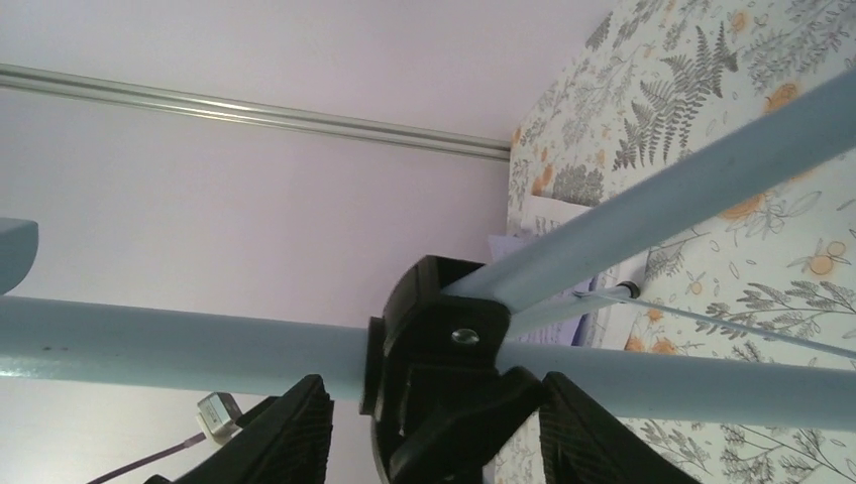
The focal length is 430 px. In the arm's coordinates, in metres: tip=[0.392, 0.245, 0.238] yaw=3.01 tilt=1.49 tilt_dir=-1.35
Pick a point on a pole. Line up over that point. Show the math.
Pole: pixel (800, 135)
Where the gripper would land: (438, 399)
Gap right in the picture ≈ 0.062 m
Gap up in the picture ≈ 0.029 m
Picture right, in the arm's axes = (cos(yaw), sin(yaw)) = (cos(3.01), sin(3.01)) = (-0.991, 0.131)
Picture up, in the arm's axes = (-sin(yaw), cos(yaw)) = (-0.131, -0.991)
Move = gap right · picture right + gap up · picture up = 0.062 · (-0.991, 0.131) + 0.029 · (-0.131, -0.991) = (-0.065, -0.021) m
Goal = tip + move = (0.392, 0.245) + (-0.065, -0.021) = (0.327, 0.224) m
Length of the move = √((-0.065)² + (-0.021)²) = 0.068 m
Already lined up (within 0.02 m)? 0.068 ≥ 0.02, so no
